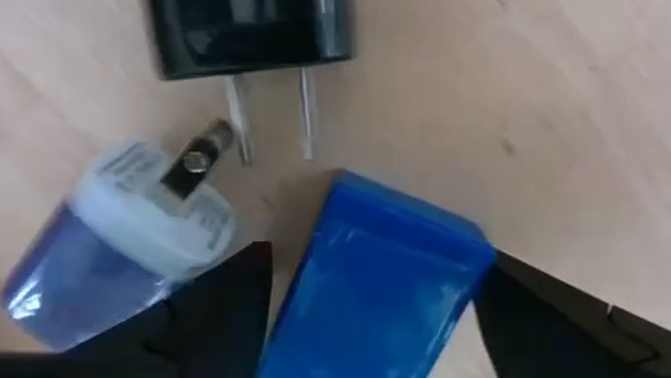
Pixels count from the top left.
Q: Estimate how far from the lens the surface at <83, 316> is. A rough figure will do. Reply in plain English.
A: The surface at <83, 316> sits about 9 cm away.
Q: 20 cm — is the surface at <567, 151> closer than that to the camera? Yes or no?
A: yes
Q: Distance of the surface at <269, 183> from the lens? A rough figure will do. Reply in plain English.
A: 11 cm or so.
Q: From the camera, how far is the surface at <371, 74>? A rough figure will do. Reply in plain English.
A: 10 cm from the camera.
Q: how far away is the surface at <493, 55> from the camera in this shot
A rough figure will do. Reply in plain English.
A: Its depth is about 10 cm.
